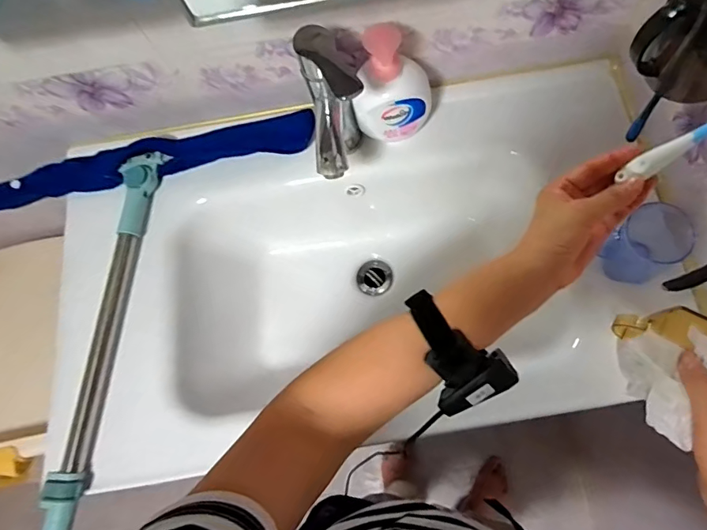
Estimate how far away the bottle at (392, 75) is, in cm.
58.2
